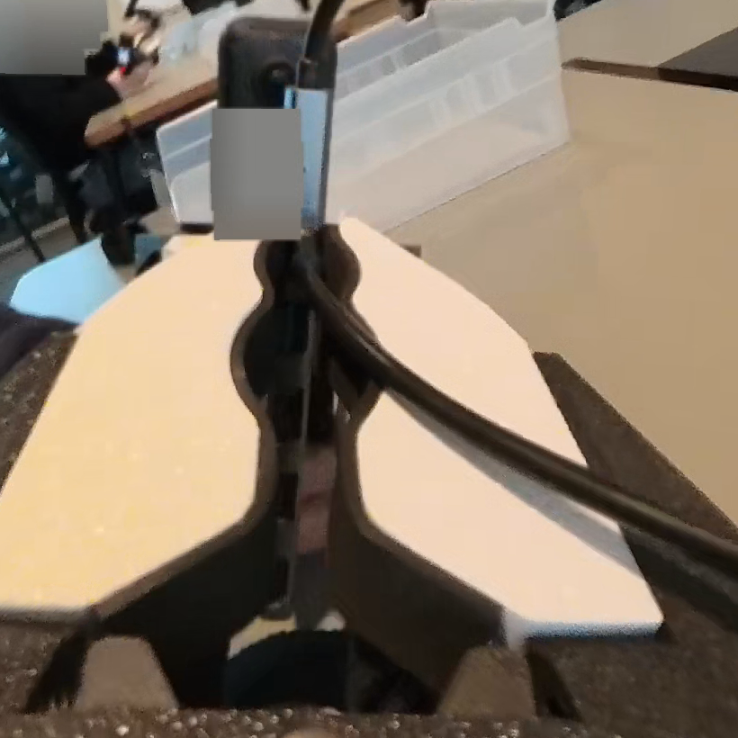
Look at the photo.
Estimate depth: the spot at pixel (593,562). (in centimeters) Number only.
7.5

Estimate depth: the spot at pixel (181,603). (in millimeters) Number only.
70

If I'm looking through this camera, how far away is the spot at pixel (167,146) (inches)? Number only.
23.6

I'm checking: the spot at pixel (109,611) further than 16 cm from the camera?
nope

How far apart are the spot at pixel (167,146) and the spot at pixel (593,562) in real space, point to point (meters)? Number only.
0.602

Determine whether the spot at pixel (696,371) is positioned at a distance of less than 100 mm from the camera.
nope

